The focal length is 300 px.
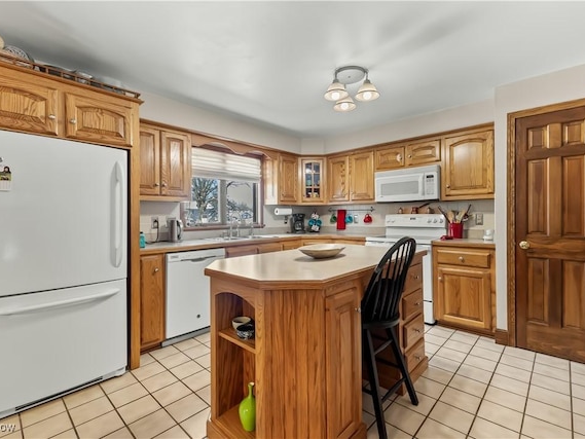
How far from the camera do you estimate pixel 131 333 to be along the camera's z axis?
2.34 meters

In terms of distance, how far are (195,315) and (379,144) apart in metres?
3.10

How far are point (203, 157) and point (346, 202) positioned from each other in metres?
2.11

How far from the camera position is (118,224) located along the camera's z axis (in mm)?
2200

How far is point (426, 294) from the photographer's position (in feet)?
11.0

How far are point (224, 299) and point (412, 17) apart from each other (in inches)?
78.8

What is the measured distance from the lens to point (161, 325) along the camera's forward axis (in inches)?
107

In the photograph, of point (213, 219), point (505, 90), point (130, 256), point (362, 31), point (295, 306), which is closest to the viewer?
point (295, 306)

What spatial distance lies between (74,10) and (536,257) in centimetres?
383

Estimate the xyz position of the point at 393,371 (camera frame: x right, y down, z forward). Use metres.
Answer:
(0.68, 1.02, 2.05)

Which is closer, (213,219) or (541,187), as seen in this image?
(541,187)

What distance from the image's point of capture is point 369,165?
4.22m

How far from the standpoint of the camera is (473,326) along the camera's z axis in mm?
3056

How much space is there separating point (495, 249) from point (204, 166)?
3.27m

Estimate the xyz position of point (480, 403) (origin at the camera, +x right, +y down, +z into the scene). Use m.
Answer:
(1.19, 1.16, 1.94)

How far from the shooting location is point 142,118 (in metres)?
2.89

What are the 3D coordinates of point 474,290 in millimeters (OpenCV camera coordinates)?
(1798, 703, 3039)

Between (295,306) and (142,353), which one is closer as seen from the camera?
(295,306)

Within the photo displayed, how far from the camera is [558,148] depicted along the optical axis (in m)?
2.56

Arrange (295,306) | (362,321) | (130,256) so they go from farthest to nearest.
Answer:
(130,256) → (362,321) → (295,306)

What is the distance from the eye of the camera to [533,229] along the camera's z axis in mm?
2689

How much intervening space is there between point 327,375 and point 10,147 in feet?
7.15

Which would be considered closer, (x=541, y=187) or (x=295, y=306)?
(x=295, y=306)
